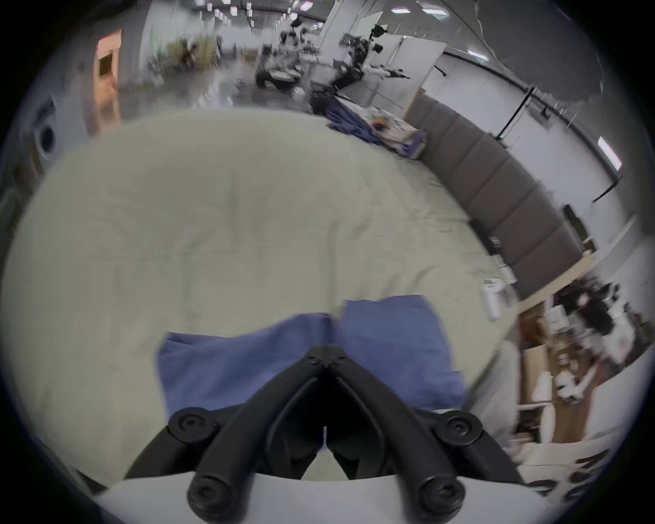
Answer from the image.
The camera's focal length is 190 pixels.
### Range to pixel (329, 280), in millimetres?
303 millimetres

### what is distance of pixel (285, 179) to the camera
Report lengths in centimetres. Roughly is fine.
41 centimetres

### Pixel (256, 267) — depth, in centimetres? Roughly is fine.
27 centimetres

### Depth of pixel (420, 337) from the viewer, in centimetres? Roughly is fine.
25 centimetres

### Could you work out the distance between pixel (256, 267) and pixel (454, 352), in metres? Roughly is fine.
0.39 metres

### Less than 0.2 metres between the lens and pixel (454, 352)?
no

